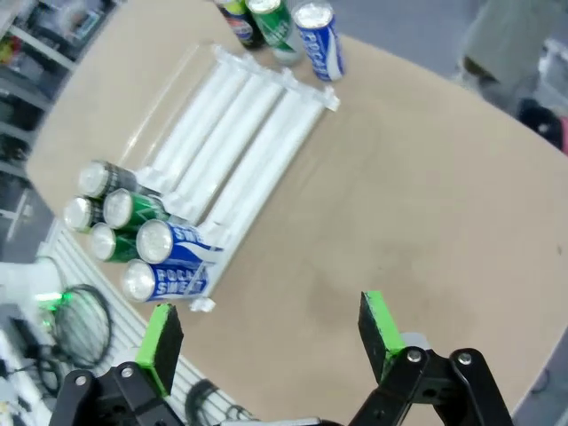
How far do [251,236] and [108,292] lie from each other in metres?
0.488

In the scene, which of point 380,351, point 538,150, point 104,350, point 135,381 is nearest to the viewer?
point 135,381

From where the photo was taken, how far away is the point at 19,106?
6.054ft

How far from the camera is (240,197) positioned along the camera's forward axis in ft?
1.573

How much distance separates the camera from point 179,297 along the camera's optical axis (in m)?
0.415

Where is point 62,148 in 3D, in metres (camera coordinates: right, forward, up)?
(-0.542, 0.640, 0.179)

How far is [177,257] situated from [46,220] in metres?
2.203

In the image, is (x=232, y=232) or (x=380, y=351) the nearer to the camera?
(x=380, y=351)

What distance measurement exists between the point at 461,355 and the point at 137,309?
1.770 feet

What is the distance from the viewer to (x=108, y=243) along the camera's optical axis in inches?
14.75

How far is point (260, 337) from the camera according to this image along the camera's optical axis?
1.480 ft

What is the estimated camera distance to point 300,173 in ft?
1.532

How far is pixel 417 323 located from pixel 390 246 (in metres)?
0.113

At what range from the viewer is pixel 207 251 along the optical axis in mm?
431

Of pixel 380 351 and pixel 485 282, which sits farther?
pixel 485 282

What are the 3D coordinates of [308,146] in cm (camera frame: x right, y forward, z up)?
(3.5, 46.9, 11.2)

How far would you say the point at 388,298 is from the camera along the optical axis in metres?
0.411

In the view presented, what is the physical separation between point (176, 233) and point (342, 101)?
0.309 meters

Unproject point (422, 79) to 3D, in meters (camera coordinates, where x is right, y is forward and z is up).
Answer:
(0.213, 0.437, 0.222)

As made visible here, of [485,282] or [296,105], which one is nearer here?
[485,282]

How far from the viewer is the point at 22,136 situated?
1.803 meters

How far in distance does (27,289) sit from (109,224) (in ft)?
1.850

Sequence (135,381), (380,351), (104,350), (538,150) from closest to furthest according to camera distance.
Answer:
(135,381) < (380,351) < (538,150) < (104,350)
